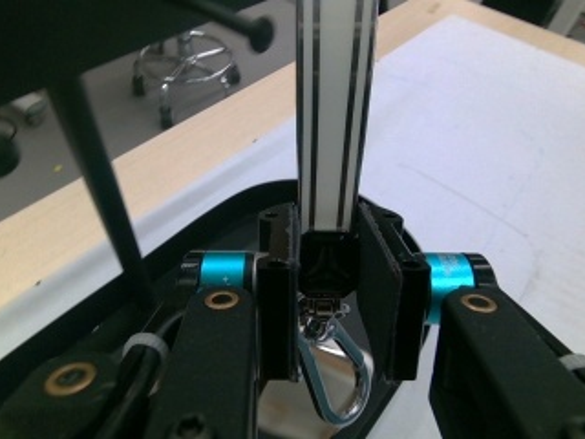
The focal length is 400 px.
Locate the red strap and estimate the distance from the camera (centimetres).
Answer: I don't see any red strap in this image.
Give a pixel on the white lanyard strap, and its distance along the optical axis in centimetres.
Answer: (335, 110), 7.8 centimetres
